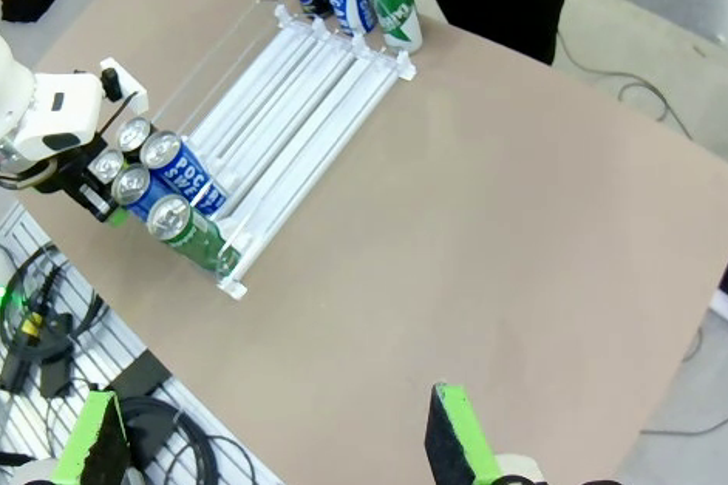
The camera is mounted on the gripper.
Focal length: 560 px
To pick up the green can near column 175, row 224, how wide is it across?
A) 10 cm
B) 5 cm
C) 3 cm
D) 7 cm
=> B) 5 cm
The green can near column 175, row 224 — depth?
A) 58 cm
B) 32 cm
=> A) 58 cm
